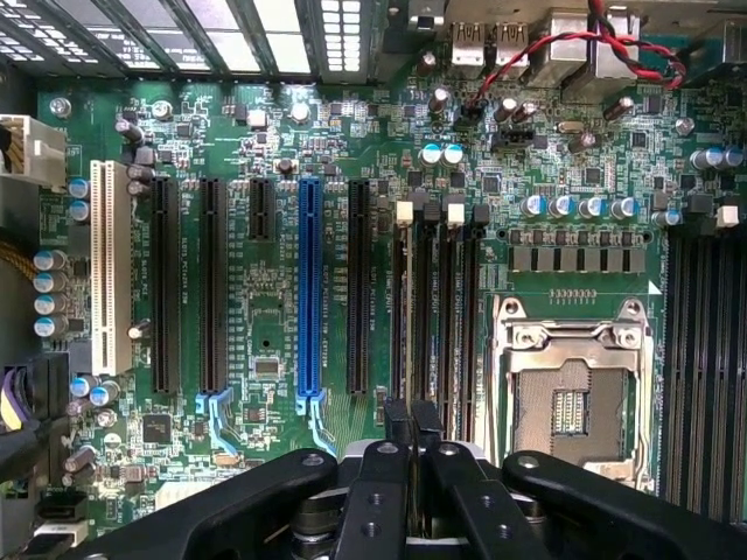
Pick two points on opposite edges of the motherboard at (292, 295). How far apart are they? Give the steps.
Real span ≈ 27.1 cm
Edge pixels: (37, 310), (666, 275)
Span in the image = √((666 − 37)² + (310 − 275)²) = 630 px
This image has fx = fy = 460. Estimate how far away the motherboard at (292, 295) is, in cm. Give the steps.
Distance = focal length × real span / span in the image = 460 × 27.1 / 630 = 19.8 cm
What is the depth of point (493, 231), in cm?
20.2
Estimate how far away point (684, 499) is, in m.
0.209
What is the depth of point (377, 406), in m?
0.203
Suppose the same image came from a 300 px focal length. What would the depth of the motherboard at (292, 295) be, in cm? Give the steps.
Distance = focal length × real span / span in the image = 300 × 27.1 / 630 = 12.9 cm
